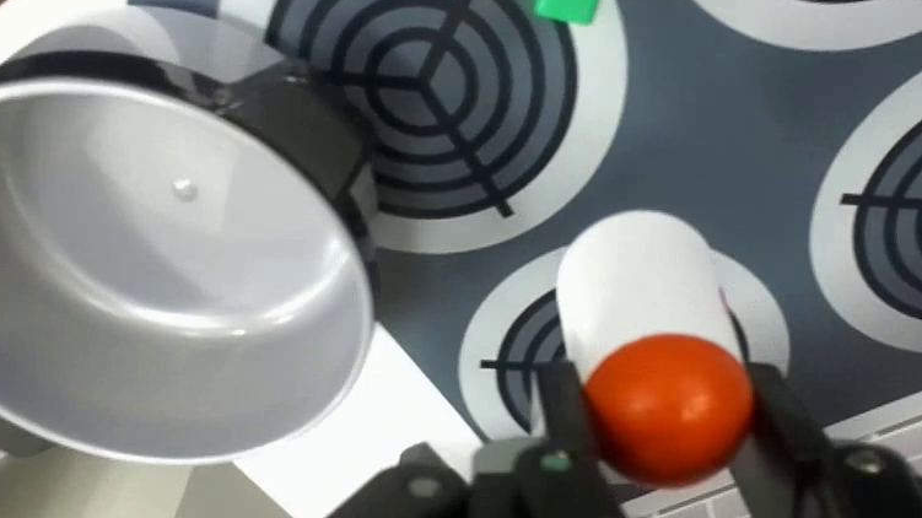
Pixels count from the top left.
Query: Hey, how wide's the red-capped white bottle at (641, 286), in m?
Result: 0.030 m
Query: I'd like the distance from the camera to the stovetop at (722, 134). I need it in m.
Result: 0.267 m
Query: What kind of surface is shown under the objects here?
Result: A toy-like or printed stovetop
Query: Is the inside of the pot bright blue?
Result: No, it's light grey.
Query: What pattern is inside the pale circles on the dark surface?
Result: Dark concentric rings with crossing lines
